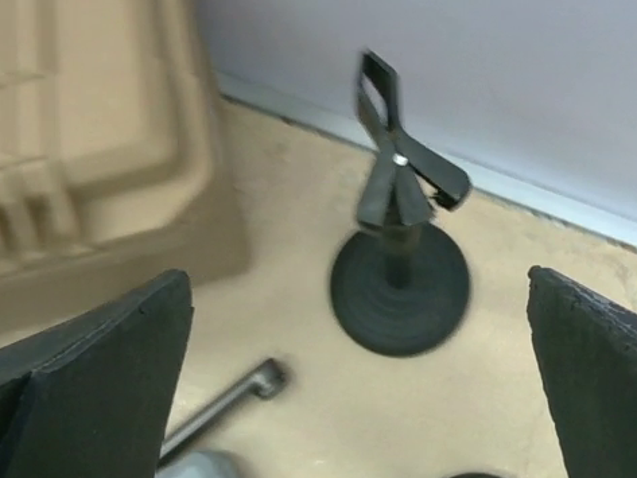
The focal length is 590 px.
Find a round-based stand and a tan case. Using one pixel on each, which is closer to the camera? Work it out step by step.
Round-based stand: pixel (399, 319), depth: about 42.9 cm
Tan case: pixel (42, 189), depth: about 26.8 cm
Comparison: 26.8 < 42.9
Answer: tan case
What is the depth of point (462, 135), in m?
0.477
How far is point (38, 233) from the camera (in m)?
0.280
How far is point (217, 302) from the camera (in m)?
0.459
